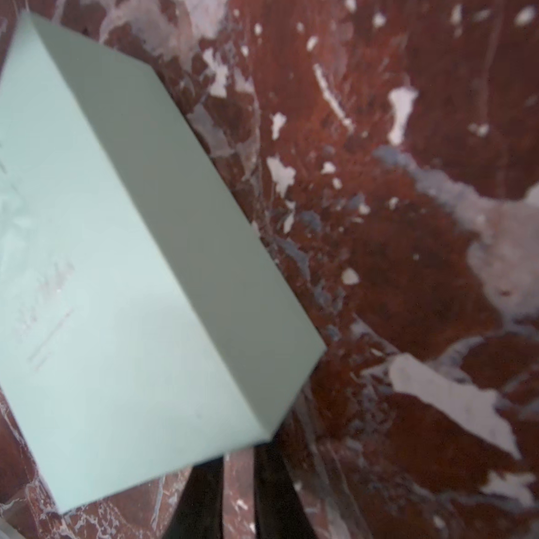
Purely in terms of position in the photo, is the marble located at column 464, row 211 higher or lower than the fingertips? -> Higher.
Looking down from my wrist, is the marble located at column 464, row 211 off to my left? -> No.
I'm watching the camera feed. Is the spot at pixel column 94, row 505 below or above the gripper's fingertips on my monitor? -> Below.
